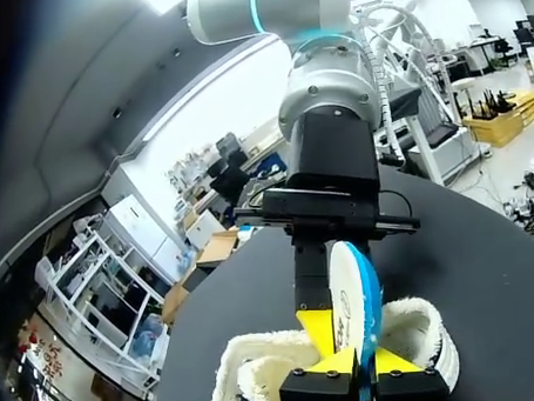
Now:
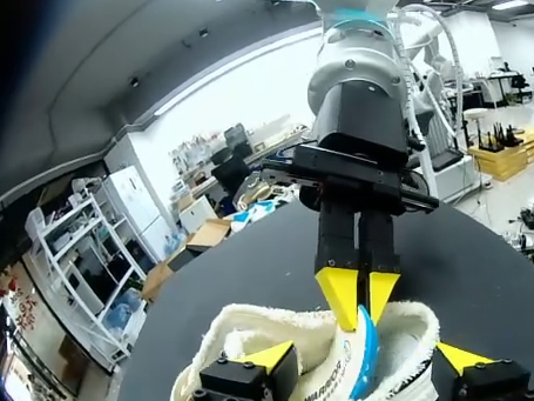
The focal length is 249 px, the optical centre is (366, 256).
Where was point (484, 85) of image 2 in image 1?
[467, 54]
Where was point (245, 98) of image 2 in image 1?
[231, 107]
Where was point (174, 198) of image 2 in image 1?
[178, 217]
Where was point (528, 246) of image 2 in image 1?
out of view
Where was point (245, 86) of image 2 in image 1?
[229, 95]
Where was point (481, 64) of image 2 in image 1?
[461, 33]
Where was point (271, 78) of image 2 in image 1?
[253, 82]
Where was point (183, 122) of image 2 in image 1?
[173, 142]
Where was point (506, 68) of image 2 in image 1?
[487, 35]
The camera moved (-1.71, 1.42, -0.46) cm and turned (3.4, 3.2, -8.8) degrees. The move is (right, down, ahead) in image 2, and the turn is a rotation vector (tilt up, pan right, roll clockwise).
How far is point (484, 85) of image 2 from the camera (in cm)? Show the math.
Match in image 1: (467, 54)
Lens distortion: too large to triangulate
Depth: about 426.3 cm
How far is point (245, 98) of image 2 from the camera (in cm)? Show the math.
Match in image 1: (231, 107)
Lens distortion: too large to triangulate
Depth: about 342.4 cm
